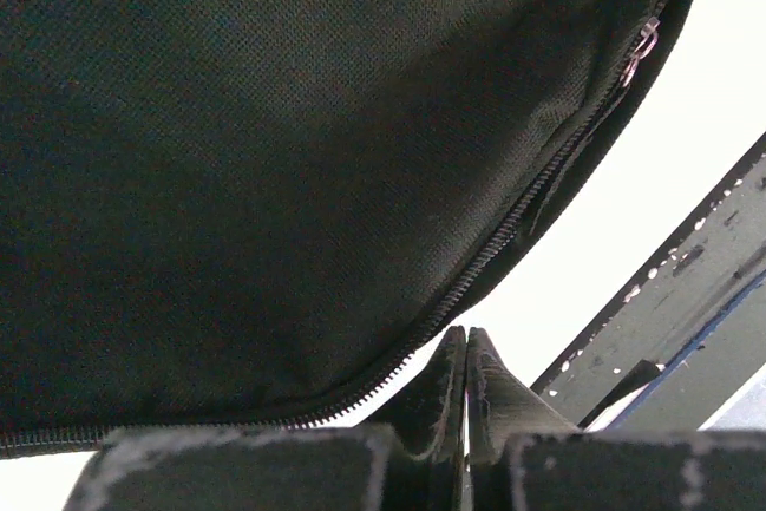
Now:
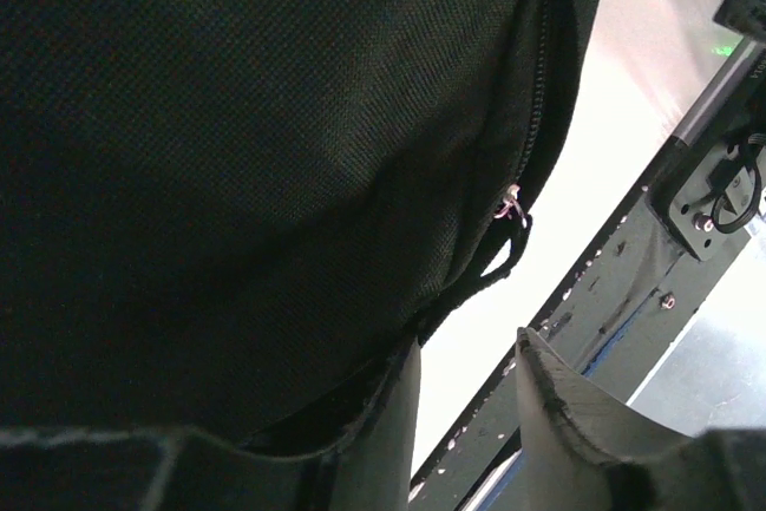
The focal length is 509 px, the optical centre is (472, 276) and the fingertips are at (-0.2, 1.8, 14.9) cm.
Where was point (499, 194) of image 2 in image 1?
[637, 24]
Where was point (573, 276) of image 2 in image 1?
[708, 205]
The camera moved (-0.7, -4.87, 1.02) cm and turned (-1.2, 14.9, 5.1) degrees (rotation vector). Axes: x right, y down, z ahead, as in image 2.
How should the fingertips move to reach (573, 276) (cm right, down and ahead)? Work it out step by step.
Match in image 1: (708, 205)
Lens distortion: small
With the camera's turn undone = (708, 205) rotated by (1.2, -14.9, -5.1) degrees = (555, 186)
Shift in y = 186 - 276 = -90 px
Pixels from centre = 186 - 276 = -90 px
Depth = (focal length * move down - pixels from centre * move ahead) / shift = (509 * (-4.87) - (-90) * 1.02) / (-90) = (-2478.83 - (-91.8)) / (-90) = -2387.03 / (-90) = 26.5 cm
Right of the camera = (x - centre x) * depth / focal length = (573 - 472) * 26.5 / 509 = 5.3 cm
Down from the camera = (y - centre y) * depth / focal length = (276 - 276) * 26.5 / 509 = 0.0 cm
Offset = (right, down, depth) - fingertips = (5.3, 0.0, 26.5) - (-0.2, 1.8, 14.9) = (5.5, -1.8, 11.6) cm
Would the fingertips close on that exact spot? no
